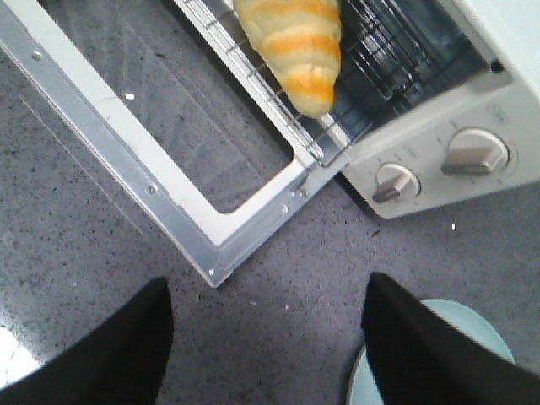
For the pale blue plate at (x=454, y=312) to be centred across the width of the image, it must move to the left.
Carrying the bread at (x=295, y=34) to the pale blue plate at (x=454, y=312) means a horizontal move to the right in the frame.
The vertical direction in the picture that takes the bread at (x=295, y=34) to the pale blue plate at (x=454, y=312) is down.
